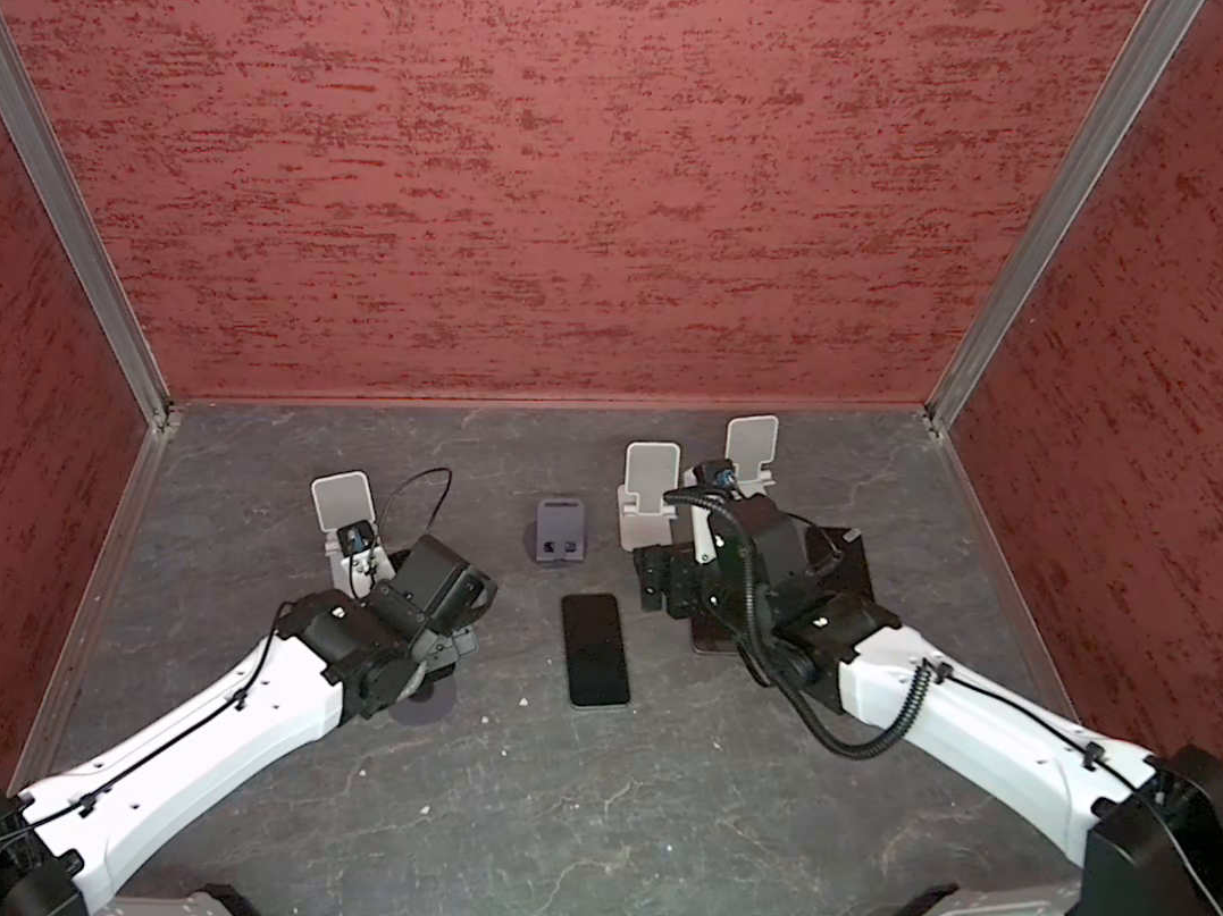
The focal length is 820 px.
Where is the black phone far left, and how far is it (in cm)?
(602, 678), 95.1 cm
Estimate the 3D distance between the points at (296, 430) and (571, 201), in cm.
51.7
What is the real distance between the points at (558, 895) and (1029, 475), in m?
0.80
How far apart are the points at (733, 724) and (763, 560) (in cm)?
36.2
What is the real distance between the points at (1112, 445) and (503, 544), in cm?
71.5
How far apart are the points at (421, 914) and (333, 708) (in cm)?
38.3
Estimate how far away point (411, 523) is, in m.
1.10
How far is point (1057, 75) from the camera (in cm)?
89.2
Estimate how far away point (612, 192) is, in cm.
98.7
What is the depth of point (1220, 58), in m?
0.79
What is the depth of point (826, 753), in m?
0.56
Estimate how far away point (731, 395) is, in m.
1.26
